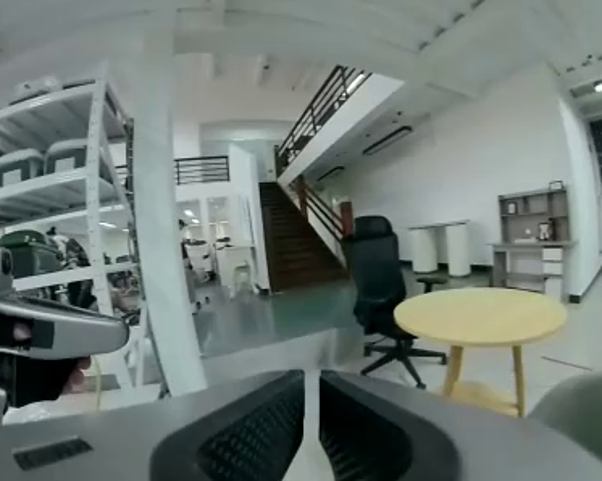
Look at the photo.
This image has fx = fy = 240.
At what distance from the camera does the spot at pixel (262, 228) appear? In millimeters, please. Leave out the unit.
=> 3494
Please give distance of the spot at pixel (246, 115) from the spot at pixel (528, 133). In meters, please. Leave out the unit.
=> 7.354
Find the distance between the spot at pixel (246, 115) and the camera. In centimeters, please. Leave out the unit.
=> 730.8
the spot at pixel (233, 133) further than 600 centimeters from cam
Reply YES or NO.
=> YES.
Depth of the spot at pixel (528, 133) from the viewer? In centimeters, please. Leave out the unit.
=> 207.4
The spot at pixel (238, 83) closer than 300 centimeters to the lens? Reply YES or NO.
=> NO.
